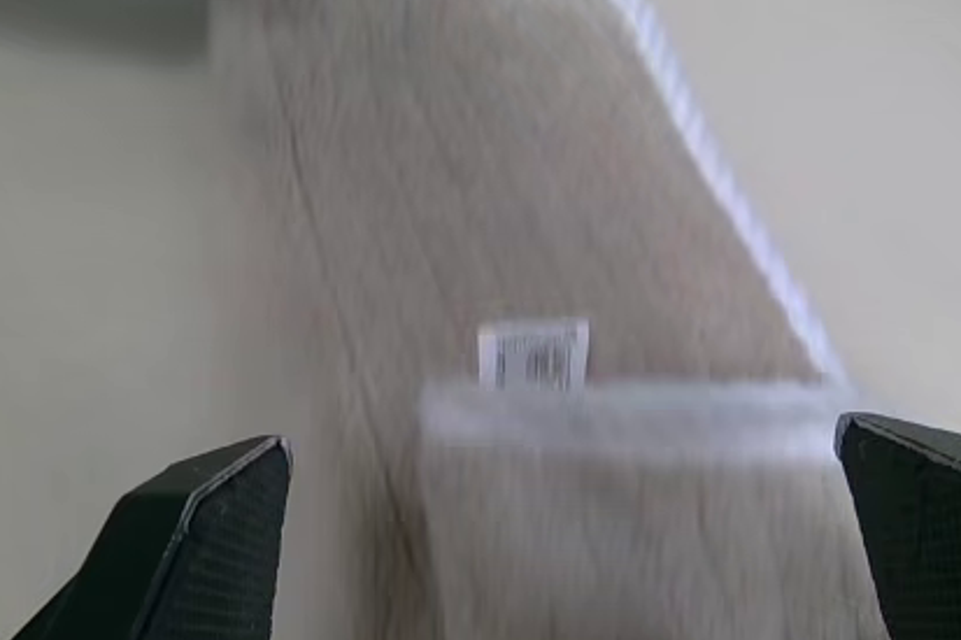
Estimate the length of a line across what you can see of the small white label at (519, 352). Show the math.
True size ≈ 2.0 cm
Edge pixels: (478, 352), (587, 352)
Size in the image = 587 − 478 = 109 px
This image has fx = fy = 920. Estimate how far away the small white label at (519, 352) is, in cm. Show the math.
Distance from the camera = focal length × true size ÷ size in the image = 920 × 2.0 ÷ 109 = 16.9 cm
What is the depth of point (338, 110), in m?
0.199
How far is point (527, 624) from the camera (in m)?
0.121
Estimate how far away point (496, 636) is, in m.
0.120
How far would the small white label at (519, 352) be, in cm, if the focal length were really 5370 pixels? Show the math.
Distance from the camera = focal length × true size ÷ size in the image = 5370 × 2.0 ÷ 109 = 98.5 cm
